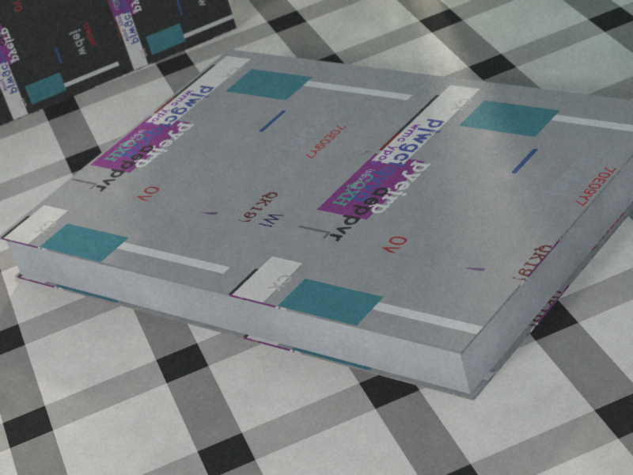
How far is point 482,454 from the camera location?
1.651 feet

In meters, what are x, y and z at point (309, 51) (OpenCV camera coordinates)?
(-0.003, -0.087, 0.761)

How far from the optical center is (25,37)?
2.500 feet

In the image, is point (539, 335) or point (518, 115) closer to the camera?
point (539, 335)

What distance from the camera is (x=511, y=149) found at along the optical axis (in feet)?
1.990

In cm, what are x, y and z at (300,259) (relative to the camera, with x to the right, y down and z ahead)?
(-0.6, 0.8, 58.1)

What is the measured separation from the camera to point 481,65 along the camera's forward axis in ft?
2.326

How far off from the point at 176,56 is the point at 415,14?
0.391 ft

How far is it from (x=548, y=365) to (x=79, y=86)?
336 mm

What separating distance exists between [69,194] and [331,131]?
11.0 centimetres

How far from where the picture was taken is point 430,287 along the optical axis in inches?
21.53

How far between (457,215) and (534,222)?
0.030 meters

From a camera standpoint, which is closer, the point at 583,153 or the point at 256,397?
the point at 256,397

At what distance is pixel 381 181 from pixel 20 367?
0.151 meters

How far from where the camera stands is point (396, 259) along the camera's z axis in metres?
0.566

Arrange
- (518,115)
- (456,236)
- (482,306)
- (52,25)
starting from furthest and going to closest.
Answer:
1. (52,25)
2. (518,115)
3. (456,236)
4. (482,306)

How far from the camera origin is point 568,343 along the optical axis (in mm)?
537

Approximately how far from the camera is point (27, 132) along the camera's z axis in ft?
2.510

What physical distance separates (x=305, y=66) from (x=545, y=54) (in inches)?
4.08

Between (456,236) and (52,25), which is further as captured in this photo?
(52,25)

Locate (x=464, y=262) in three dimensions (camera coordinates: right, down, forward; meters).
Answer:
(0.050, 0.008, 0.554)

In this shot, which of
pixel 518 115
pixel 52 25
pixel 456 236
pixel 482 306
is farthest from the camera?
pixel 52 25

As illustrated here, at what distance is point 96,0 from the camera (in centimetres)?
76.7
